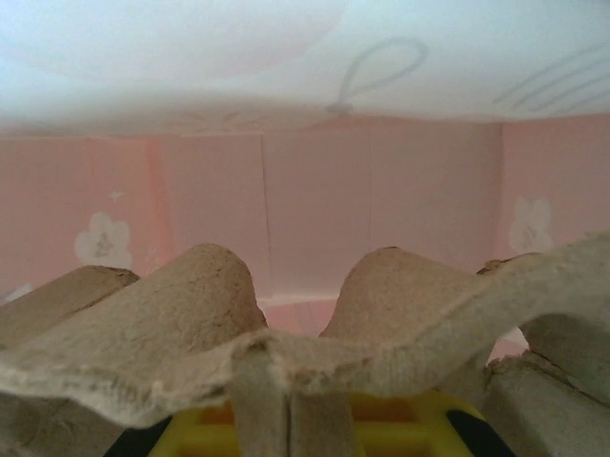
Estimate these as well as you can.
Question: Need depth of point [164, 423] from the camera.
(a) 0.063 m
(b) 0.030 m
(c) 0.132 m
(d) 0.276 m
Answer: a

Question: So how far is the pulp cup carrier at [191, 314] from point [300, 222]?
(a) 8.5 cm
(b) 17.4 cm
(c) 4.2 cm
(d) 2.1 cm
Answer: b

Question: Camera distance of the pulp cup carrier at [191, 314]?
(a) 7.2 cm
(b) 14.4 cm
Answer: a

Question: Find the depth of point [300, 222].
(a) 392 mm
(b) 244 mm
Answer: b

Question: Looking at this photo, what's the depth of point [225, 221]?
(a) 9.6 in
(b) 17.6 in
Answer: a

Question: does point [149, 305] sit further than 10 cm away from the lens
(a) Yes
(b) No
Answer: b

